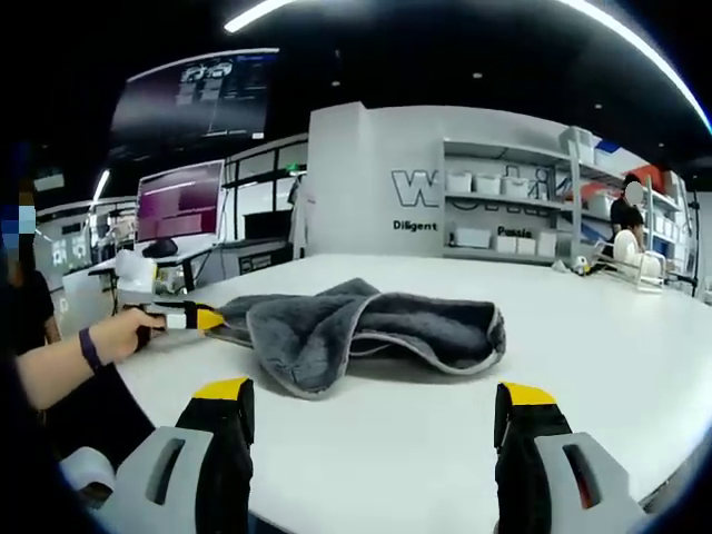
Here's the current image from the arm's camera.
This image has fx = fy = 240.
Where along the depth axis is the point at (284, 240), counting from the camera in metres?

about 2.689 m

Who's closer to the camera, the point at (505, 368) or the point at (296, 206)?

the point at (505, 368)

Estimate the distance from the camera to the point at (458, 343). Use metres.

about 0.251 m

